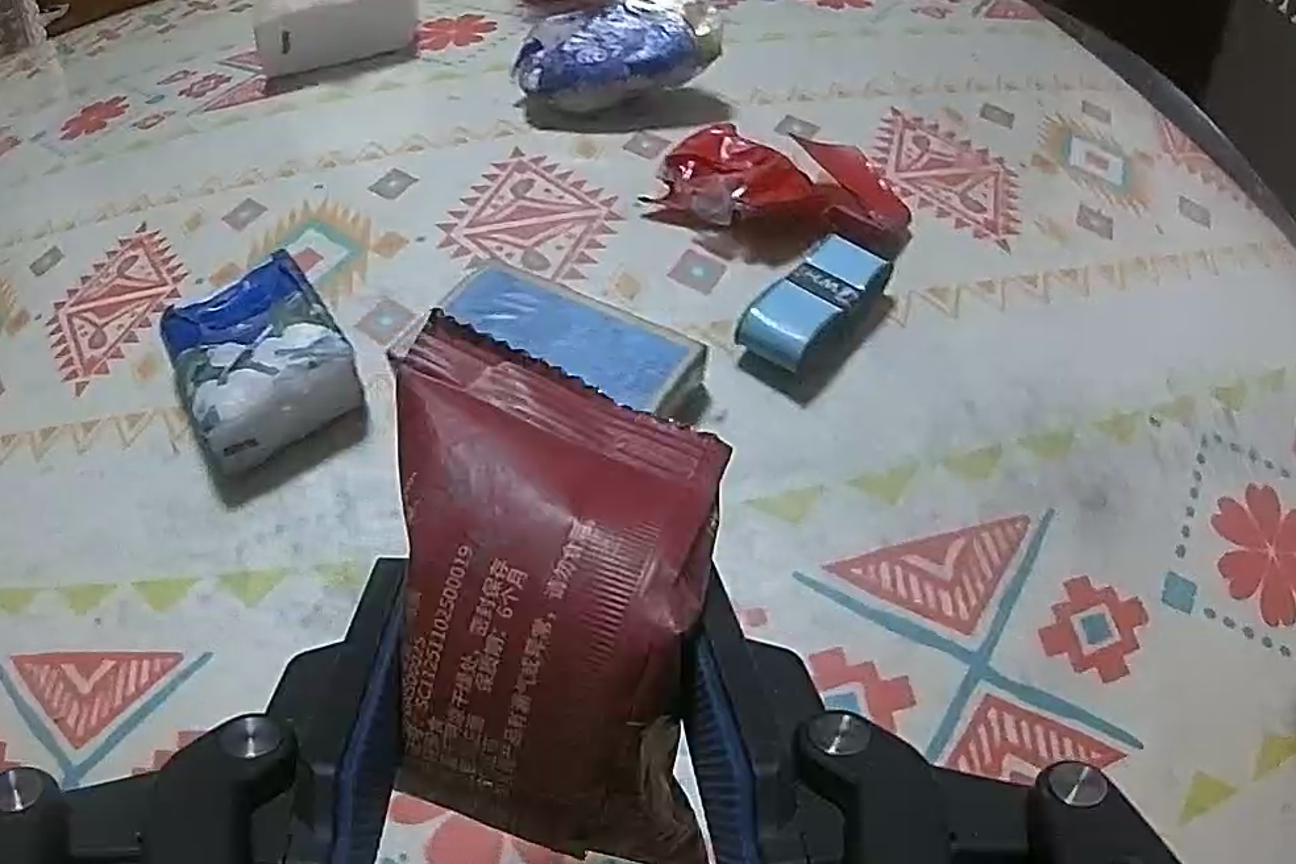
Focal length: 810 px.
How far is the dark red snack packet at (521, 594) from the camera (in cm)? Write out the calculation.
Real size ≈ 3.7 cm
Edge pixels: (406, 589), (699, 604)
Apparent size = √((699 - 406)² + (604 - 589)²) = 293 px
Distance = focal length · real size / apparent size = 810 · 3.7 / 293 = 10.2 cm
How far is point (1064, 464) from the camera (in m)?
0.218
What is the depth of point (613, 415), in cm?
11.1
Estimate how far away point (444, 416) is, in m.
0.110
